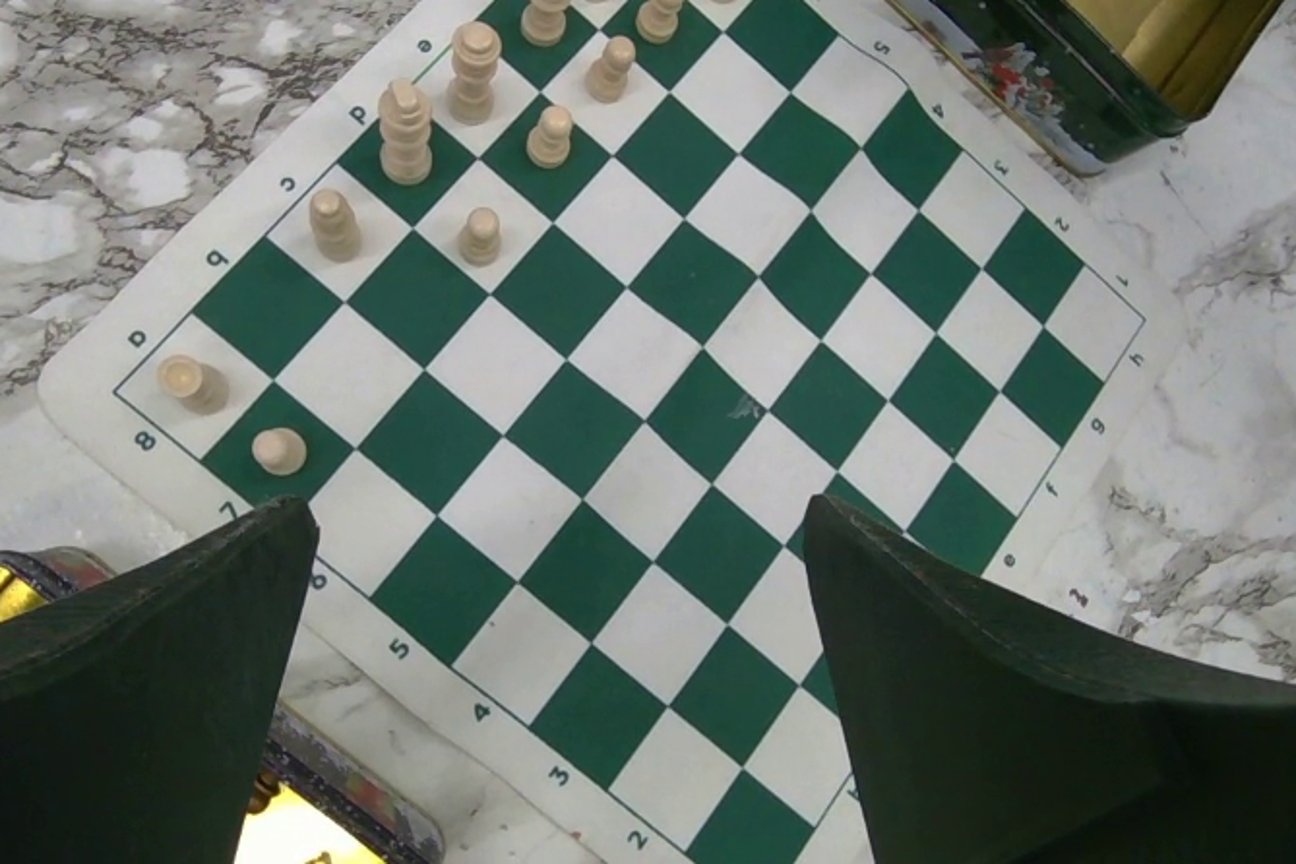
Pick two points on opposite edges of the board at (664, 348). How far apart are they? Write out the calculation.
True span ≈ 33.2 cm
Edge pixels: (387, 688), (915, 43)
Apparent span = √((915 − 387)² + (688 − 43)²) = 834 px
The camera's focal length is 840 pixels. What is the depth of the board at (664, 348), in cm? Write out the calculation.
Depth = focal length × true span ÷ apparent span = 840 × 33.2 ÷ 834 = 33.4 cm
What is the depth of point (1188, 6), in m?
0.390
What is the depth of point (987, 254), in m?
0.355
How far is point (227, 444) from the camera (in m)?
0.287
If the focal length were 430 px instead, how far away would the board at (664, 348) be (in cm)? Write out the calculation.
Depth = focal length × true span ÷ apparent span = 430 × 33.2 ÷ 834 = 17.1 cm
